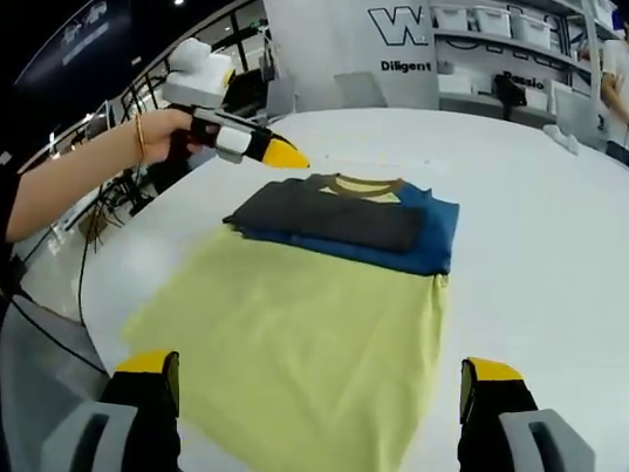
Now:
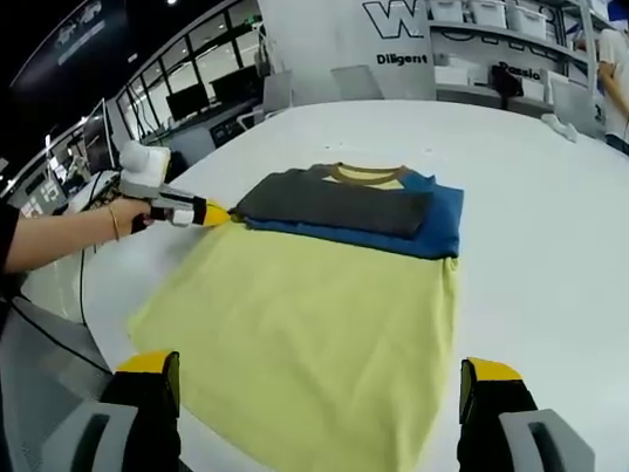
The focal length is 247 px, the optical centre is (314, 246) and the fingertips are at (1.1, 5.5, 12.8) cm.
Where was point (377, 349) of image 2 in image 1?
[363, 362]
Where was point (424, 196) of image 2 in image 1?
[419, 210]
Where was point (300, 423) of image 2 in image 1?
[287, 431]
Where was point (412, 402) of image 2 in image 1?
[395, 414]
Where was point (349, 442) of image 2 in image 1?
[332, 450]
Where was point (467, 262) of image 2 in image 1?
[458, 279]
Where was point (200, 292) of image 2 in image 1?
[196, 299]
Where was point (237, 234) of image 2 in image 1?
[233, 244]
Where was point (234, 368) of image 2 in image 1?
[226, 375]
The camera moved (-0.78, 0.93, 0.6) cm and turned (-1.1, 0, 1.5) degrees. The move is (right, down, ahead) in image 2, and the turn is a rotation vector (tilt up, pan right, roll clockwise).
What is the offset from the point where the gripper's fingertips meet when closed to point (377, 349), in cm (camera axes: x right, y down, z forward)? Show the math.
In image 1: (363, 362)
Lens distortion: too large to triangulate
Estimated depth ~ 18.7 cm
Right of the camera ~ 5.2 cm
Down from the camera ~ 8.5 cm
From the fingertips = (right, down, depth) - fingertips = (5.2, 8.5, 18.7) - (1.1, 5.5, 12.8) = (4.1, 3.0, 5.9) cm
Would the fingertips close on that exact spot? no
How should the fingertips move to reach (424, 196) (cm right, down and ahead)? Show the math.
In image 1: (419, 210)
Lens distortion: small
Corrected for the turn = (419, 210) rotated by (1.1, 0, -1.5) degrees = (418, 202)
Disparity in x = 418 - 424 = -6 px, too small to triangulate
Estimated depth ~ 31.6 cm
Right of the camera ~ 15.3 cm
Down from the camera ~ -7.1 cm
From the fingertips = (right, down, depth) - fingertips = (15.3, -7.1, 31.6) - (1.1, 5.5, 12.8) = (14.2, -12.6, 18.8) cm
Would the fingertips close on that exact spot? no
